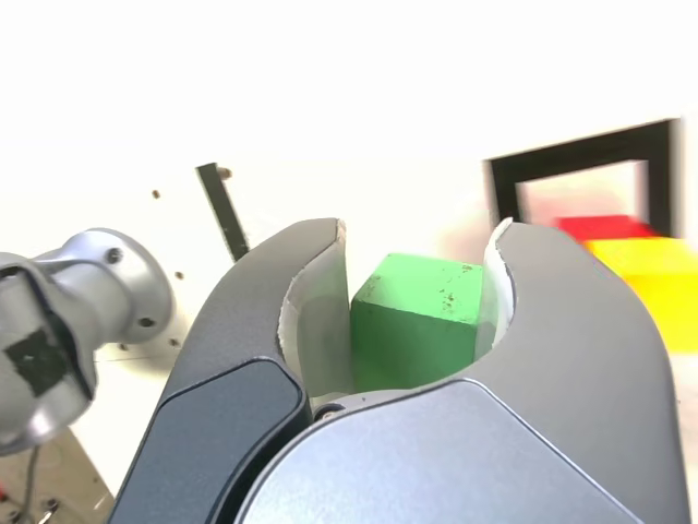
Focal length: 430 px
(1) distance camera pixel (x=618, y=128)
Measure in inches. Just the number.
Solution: 9.0
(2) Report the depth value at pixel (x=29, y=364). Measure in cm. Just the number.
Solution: 26.0
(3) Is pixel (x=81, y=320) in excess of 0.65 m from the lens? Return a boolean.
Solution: False
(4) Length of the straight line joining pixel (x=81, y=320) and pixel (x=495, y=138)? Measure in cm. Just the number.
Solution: 29.7
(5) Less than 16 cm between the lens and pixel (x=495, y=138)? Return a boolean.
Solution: False
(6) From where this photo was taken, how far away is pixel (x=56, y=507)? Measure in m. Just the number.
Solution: 2.051
